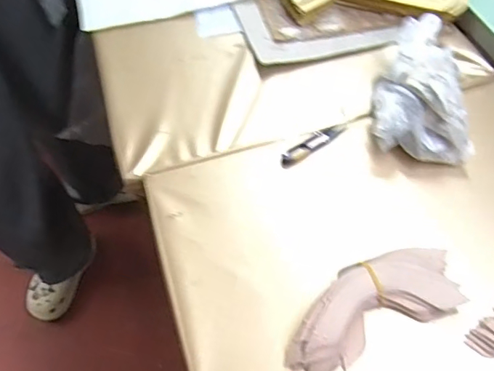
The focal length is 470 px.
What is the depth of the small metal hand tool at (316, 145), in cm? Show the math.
Edges: (280, 163), (344, 124)
True size across the line of sight ≈ 9.4 cm
Size in the image = √((344 - 280)² + (163 - 124)²) = 75 px
Distance from the camera = focal length × true size / size in the image = 470 × 9.4 / 75 = 58.9 cm
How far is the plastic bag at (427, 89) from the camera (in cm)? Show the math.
Edges: (407, 17), (431, 162)
True size across the line of sight ≈ 18.3 cm
Size in the image = √((431 - 407)² + (162 - 17)²) = 147 px
Distance from the camera = focal length × true size / size in the image = 470 × 18.3 / 147 = 58.5 cm
